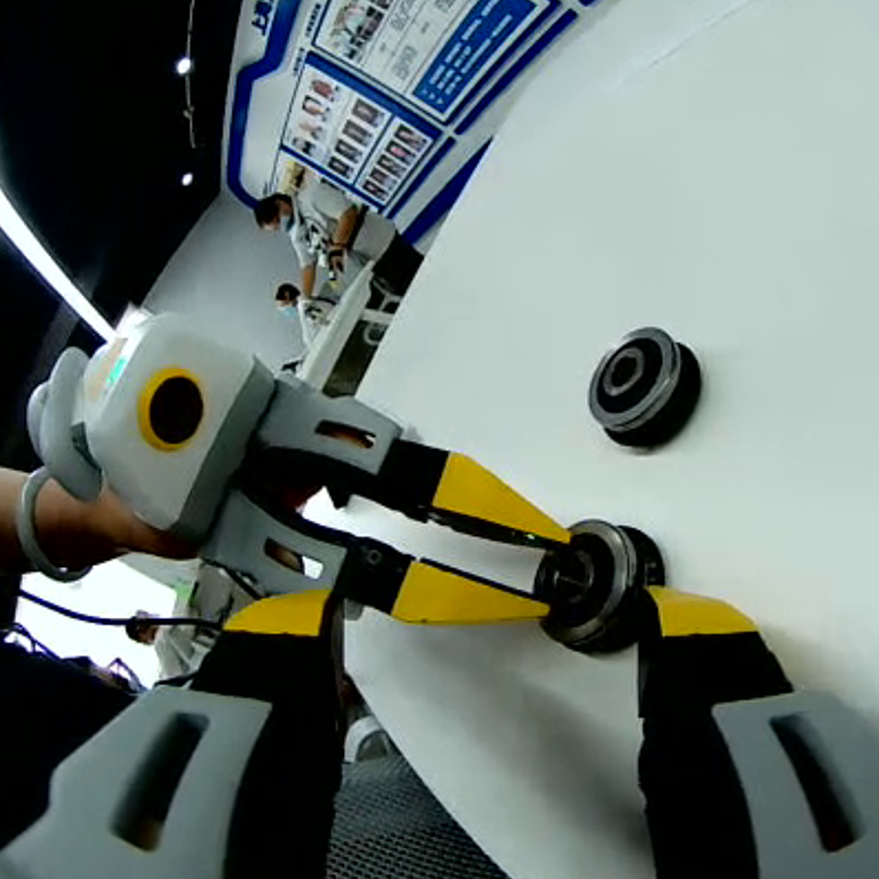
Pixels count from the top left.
Operator: How wide is the small metal wheel seen at 645,387 from the gripper's point of view?
1) 2.4 centimeters
2) 4.1 centimeters
Robot: 2) 4.1 centimeters
Operator: Say the depth of the small metal wheel seen at 645,387.
1) 5.2 centimeters
2) 15.4 centimeters
3) 8.9 centimeters
Robot: 2) 15.4 centimeters
